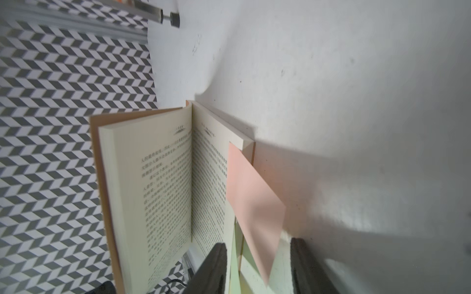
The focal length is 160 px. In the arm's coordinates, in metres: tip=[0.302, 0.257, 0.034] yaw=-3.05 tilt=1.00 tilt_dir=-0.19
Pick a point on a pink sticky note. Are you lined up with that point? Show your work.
Pink sticky note: pixel (252, 201)
Going straight down, the gripper lands at: (242, 244)
Error right in the picture ≈ -0.012 m (as if seen from straight overhead; perspective puts the point's pixel right of the landing spot)
Error up in the picture ≈ 0.016 m
Picture right, in the arm's axes = (cos(yaw), sin(yaw)) = (cos(-3.05), sin(-3.05)) = (-0.996, -0.091)
Picture up, in the arm's axes = (-sin(yaw), cos(yaw)) = (0.091, -0.996)
Move = error right * picture right + error up * picture up = -0.012 * (-0.996, -0.091) + 0.016 * (0.091, -0.996) = (0.013, -0.015) m
Goal = tip + move = (0.302, 0.257) + (0.013, -0.015) = (0.315, 0.242) m
Length of the move = sqrt(0.013^2 + (-0.015)^2) = 0.01985 m
Lined up (within 0.02 m)? 0.01985 < 0.02, so yes
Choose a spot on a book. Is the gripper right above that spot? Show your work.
Book: pixel (163, 178)
Going straight down, the gripper lands at: (242, 244)
Error right in the picture ≈ -0.097 m
Error up in the picture ≈ 0.010 m
Picture right, in the arm's axes = (cos(yaw), sin(yaw)) = (cos(-3.05), sin(-3.05)) = (-0.996, -0.091)
Picture up, in the arm's axes = (-sin(yaw), cos(yaw)) = (0.091, -0.996)
Move = error right * picture right + error up * picture up = -0.097 * (-0.996, -0.091) + 0.010 * (0.091, -0.996) = (0.098, -0.001) m
Goal = tip + move = (0.302, 0.257) + (0.098, -0.001) = (0.400, 0.256) m
Length of the move = sqrt(0.098^2 + (-0.001)^2) = 0.098 m
Lined up (within 0.02 m)? 0.098 >= 0.02, so no
